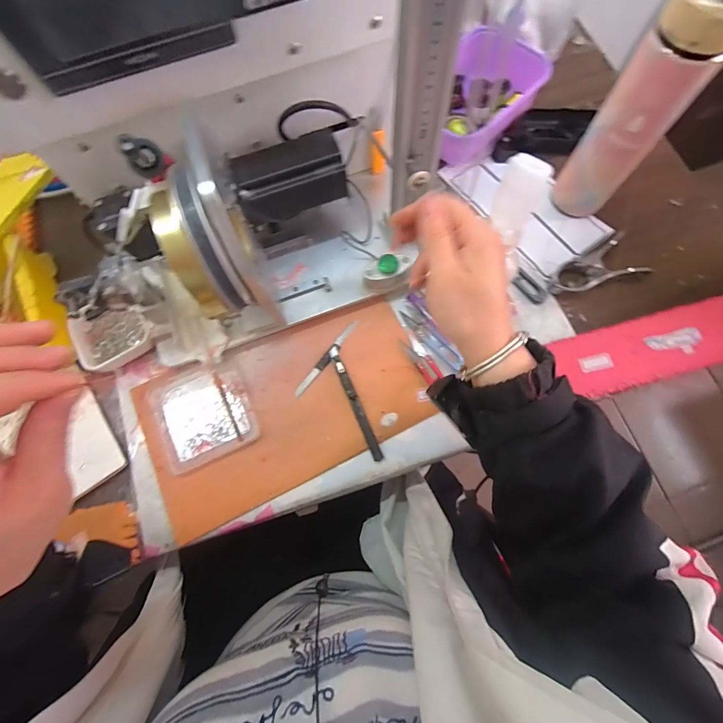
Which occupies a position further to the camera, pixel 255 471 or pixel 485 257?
pixel 255 471

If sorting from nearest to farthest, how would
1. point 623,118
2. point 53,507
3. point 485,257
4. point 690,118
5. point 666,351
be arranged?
point 53,507 < point 485,257 < point 623,118 < point 666,351 < point 690,118

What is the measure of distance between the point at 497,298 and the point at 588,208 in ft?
1.048

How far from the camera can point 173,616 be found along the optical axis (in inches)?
13.82

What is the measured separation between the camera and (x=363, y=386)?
1.380 feet

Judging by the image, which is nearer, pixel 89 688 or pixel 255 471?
pixel 89 688

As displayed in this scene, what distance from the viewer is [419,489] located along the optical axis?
0.427m

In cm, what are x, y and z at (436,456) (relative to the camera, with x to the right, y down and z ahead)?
(8.2, 10.5, 40.2)

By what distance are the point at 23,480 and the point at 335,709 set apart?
21.7 centimetres

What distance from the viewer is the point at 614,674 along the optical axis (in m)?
0.212

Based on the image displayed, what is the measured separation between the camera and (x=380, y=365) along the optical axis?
0.429 meters

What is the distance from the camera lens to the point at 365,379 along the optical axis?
42.3 centimetres

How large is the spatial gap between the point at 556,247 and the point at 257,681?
0.522m

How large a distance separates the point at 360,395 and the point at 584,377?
0.813 feet

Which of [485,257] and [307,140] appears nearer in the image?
[485,257]

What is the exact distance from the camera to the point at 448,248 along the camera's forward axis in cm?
25.5

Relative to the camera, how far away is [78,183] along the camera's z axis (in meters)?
0.363

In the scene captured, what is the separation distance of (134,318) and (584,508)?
0.491m

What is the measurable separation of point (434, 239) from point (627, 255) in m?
0.338

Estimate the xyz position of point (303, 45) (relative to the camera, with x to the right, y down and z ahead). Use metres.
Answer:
(-0.047, -0.256, 0.295)

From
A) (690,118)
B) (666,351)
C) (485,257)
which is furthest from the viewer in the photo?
(690,118)

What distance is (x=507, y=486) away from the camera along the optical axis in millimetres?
273

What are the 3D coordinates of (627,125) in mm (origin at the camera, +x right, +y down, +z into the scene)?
(257, -228, 352)
